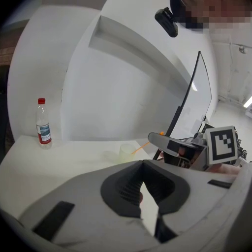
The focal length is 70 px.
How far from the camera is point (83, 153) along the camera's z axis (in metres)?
0.338

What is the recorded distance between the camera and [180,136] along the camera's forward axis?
2.153 ft

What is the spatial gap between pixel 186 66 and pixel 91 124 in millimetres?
1036

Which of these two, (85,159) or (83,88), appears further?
(83,88)

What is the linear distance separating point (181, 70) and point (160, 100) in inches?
14.87

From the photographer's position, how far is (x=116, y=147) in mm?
443

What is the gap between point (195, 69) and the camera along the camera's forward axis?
1.081ft

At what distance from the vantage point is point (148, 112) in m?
0.755

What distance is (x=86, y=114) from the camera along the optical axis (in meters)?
0.526

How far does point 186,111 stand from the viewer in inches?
19.79

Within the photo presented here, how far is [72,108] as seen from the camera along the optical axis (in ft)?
1.513

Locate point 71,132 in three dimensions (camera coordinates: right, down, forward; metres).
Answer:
(-0.426, 0.053, 0.529)

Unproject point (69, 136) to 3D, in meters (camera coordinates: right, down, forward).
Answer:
(-0.445, 0.080, 0.533)

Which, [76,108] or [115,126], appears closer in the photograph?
[76,108]

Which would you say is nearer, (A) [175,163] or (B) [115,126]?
(A) [175,163]

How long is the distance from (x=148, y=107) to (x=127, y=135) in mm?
368

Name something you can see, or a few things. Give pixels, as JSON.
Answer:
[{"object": "cup", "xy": [125, 151]}, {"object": "stick", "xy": [141, 146]}, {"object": "bottle", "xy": [43, 129]}]

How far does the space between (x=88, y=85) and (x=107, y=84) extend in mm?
130
